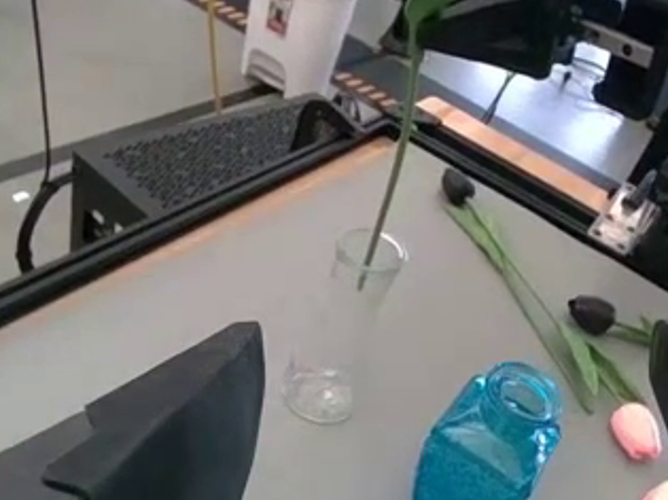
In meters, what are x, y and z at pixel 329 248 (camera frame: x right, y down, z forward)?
(-0.002, -0.001, 0.659)

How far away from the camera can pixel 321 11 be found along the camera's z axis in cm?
250.7

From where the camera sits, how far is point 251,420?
0.333 feet

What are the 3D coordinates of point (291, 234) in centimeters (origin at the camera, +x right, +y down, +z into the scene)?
(-3.9, -1.5, 66.1)

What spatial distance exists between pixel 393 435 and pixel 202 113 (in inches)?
82.89

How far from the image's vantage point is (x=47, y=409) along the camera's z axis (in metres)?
0.451

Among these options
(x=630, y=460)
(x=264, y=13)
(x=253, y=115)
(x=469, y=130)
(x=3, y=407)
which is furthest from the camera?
(x=264, y=13)

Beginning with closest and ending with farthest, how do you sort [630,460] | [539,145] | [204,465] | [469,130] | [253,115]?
[204,465], [630,460], [469,130], [253,115], [539,145]

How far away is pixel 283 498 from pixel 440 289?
0.908 feet

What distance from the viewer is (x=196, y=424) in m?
0.082

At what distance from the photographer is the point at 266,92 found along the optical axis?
276.0 cm

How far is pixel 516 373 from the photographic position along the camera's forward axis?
1.310 ft

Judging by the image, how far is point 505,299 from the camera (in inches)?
26.08

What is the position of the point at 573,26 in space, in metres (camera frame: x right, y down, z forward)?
(0.122, -0.114, 0.339)

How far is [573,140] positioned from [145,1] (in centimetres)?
202.6

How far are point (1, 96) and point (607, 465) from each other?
7.201 feet

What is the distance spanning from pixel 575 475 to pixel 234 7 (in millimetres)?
3128

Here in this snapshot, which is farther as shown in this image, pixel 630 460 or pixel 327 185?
pixel 327 185

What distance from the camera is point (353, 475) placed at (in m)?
0.469

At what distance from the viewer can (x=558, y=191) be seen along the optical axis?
843mm

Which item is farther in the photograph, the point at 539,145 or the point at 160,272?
the point at 539,145

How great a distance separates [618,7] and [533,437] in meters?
0.236

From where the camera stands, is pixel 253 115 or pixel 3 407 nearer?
pixel 3 407
